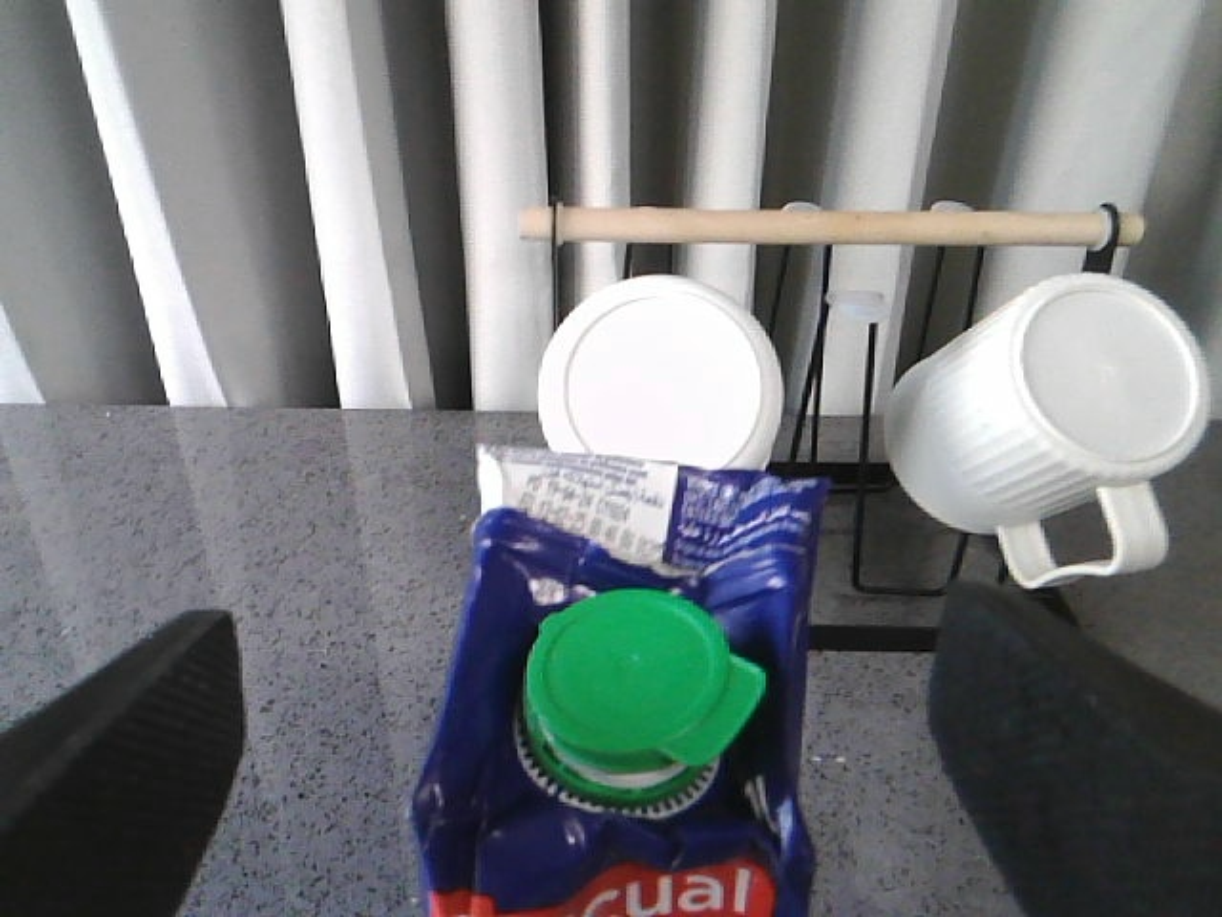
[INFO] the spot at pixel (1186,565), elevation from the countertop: 0 millimetres
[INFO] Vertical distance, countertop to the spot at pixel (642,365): 141 millimetres
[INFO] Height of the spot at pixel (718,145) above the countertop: 166 millimetres
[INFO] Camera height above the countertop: 294 millimetres
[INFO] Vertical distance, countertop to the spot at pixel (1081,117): 182 millimetres
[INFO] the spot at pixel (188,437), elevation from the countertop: 0 millimetres
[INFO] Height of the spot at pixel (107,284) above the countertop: 69 millimetres
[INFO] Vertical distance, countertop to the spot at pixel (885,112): 183 millimetres
